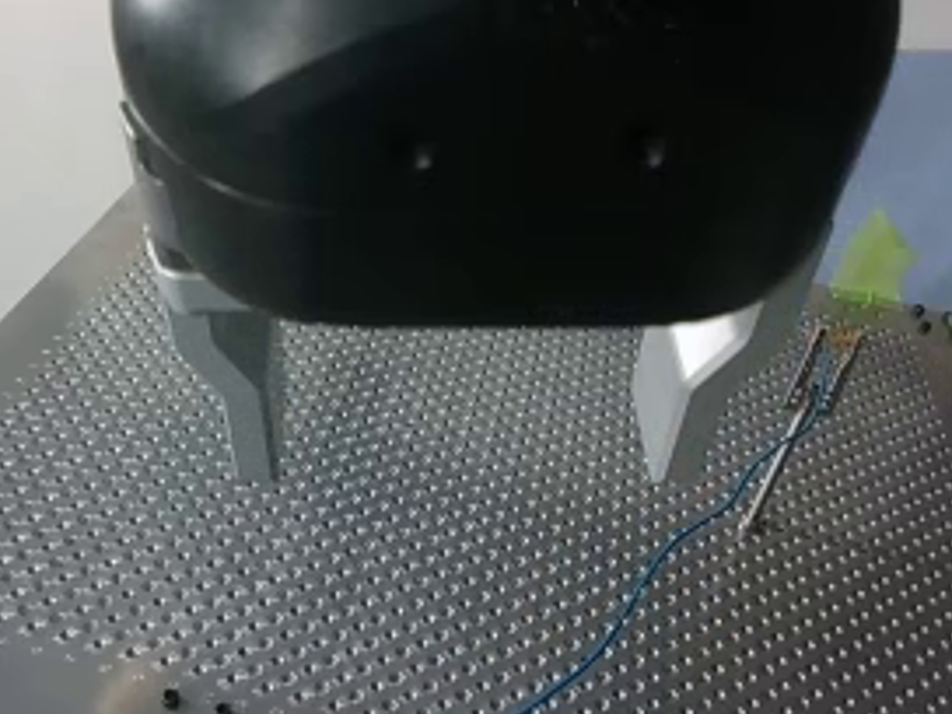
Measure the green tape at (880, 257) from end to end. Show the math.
Physical size ≈ 7.7 cm
Edges: (863, 299), (895, 225)
Size in the image = √((895 - 863)² + (299 - 225)²) = 81 px
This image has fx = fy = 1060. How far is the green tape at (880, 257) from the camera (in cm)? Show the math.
Distance from the camera = focal length · physical size / size in the image = 1060 · 7.7 / 81 = 100.8 cm
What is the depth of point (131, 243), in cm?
95.8
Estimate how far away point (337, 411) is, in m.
0.811
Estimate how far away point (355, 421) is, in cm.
80.6
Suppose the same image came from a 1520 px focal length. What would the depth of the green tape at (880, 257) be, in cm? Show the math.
Distance from the camera = focal length · physical size / size in the image = 1520 · 7.7 / 81 = 144.5 cm
